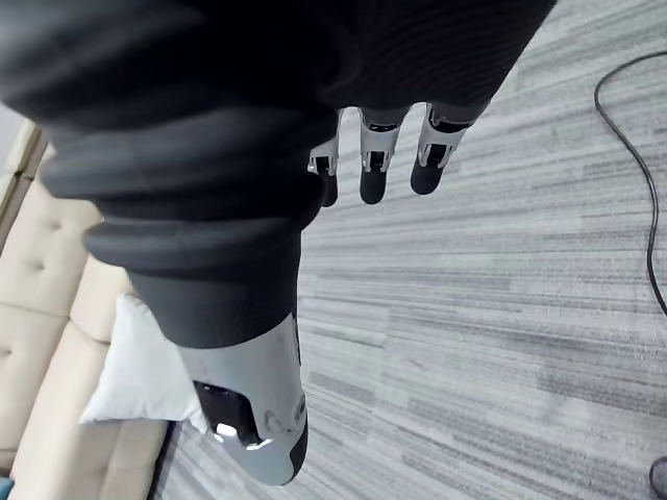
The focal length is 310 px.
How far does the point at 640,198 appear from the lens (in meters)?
0.532

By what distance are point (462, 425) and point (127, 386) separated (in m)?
1.021

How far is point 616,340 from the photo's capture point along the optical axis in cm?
50.2

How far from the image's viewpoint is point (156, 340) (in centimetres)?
112.7

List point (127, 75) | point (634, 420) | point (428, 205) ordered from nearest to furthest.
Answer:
1. point (127, 75)
2. point (634, 420)
3. point (428, 205)

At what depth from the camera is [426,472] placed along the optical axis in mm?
623

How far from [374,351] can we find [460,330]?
0.716 feet

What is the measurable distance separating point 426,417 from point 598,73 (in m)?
0.782

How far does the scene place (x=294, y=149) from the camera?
55mm

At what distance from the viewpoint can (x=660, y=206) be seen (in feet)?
1.676

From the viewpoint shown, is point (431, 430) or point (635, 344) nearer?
point (635, 344)

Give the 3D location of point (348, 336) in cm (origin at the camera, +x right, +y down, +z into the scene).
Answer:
(6.4, 20.3, 85.6)

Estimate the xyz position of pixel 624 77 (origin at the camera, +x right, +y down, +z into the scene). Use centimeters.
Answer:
(57.8, -35.7, 59.3)

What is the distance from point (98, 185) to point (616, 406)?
68.6 cm

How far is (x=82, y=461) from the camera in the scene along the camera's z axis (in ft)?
3.449

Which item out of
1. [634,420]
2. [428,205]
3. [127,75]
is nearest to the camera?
[127,75]

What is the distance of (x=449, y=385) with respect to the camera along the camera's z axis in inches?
25.37

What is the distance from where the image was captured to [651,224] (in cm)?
51.2

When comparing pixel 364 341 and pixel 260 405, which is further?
pixel 364 341

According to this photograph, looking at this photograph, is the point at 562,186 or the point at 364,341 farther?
the point at 364,341

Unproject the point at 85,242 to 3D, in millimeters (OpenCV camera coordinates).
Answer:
(-46, -4, 61)

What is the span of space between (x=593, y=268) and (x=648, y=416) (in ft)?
0.778

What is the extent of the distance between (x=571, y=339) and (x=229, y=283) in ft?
2.175
